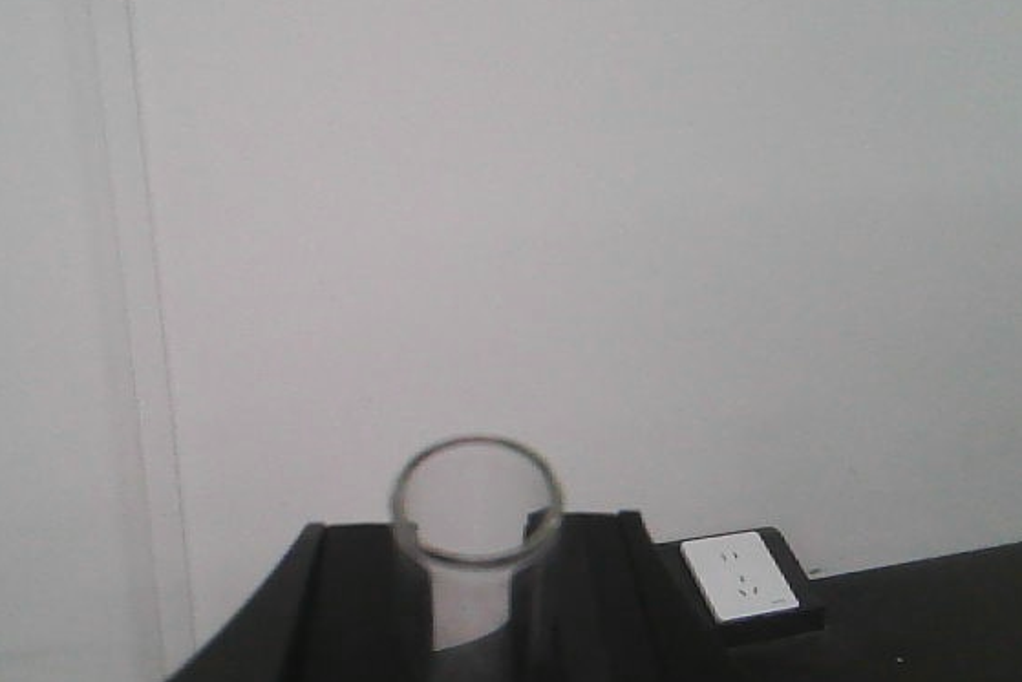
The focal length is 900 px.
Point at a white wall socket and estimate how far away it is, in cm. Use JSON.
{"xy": [737, 575], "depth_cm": 85.1}
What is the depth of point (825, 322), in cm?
88.6
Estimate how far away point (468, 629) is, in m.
0.100
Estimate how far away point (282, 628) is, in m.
0.092
